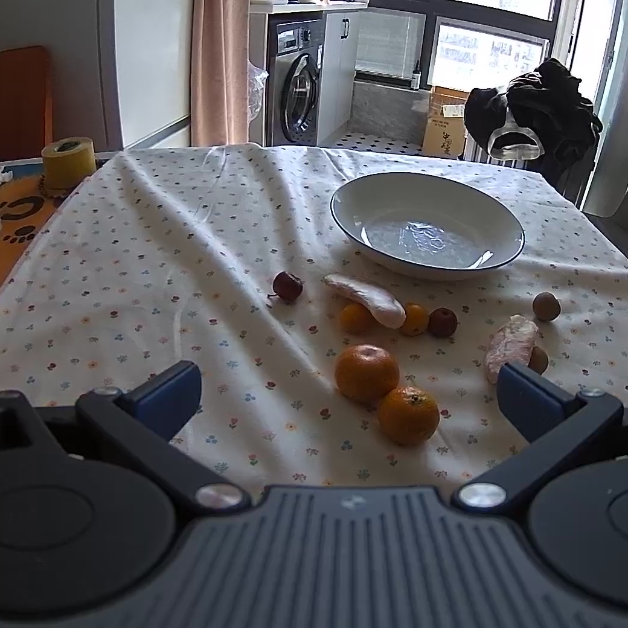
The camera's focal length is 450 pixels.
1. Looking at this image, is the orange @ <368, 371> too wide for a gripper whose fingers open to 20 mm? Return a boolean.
true
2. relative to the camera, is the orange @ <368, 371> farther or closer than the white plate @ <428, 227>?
closer
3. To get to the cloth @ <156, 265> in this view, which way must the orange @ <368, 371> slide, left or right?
left
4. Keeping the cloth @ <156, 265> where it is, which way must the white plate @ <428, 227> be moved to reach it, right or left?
left
